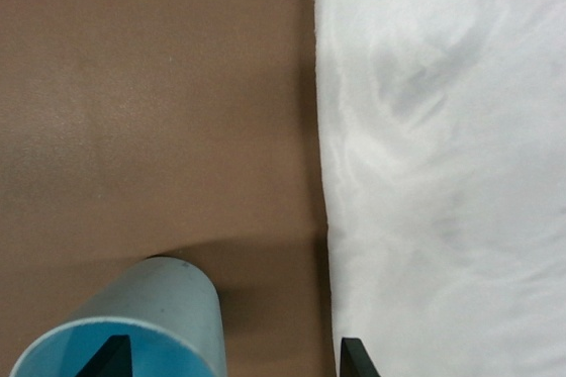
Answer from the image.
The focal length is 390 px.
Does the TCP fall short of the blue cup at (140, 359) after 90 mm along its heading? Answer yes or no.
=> no
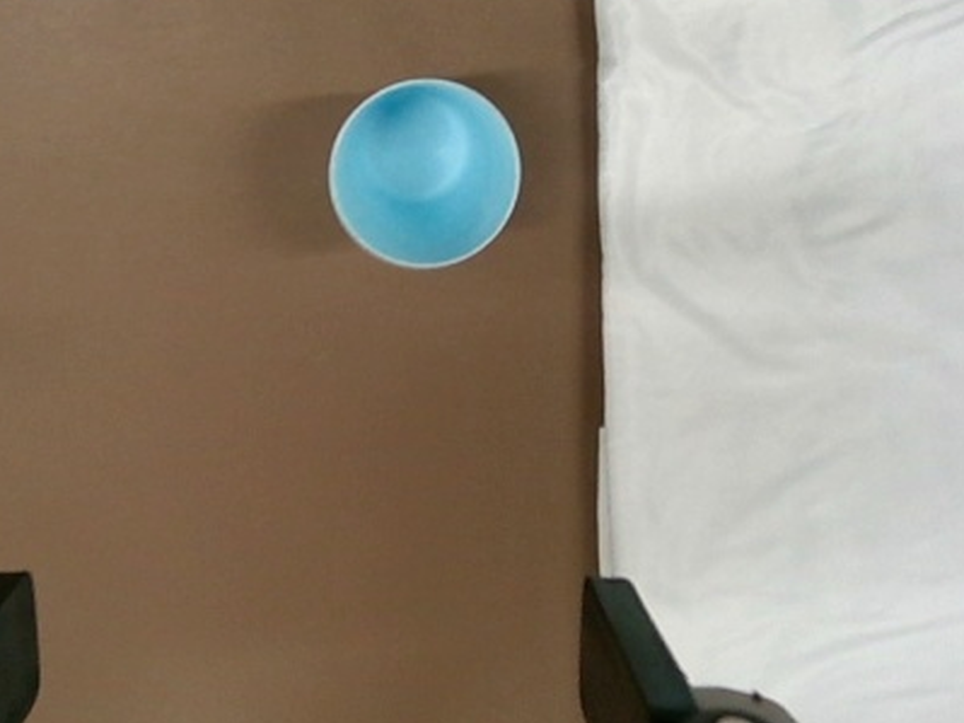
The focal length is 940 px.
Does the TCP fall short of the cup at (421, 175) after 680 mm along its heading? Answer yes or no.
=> no
